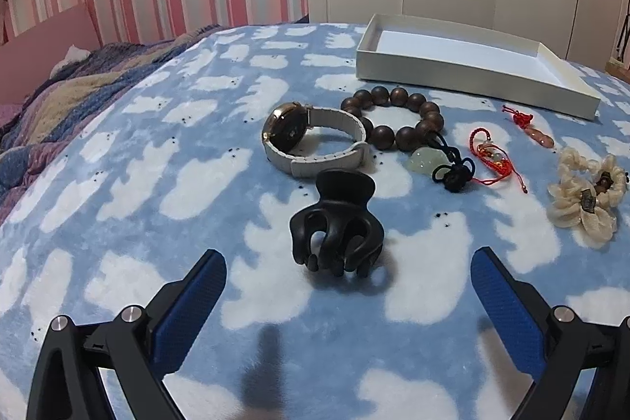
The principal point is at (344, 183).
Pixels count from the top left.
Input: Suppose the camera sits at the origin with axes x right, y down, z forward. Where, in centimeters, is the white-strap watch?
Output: (-4.5, -3.3, 22.0)
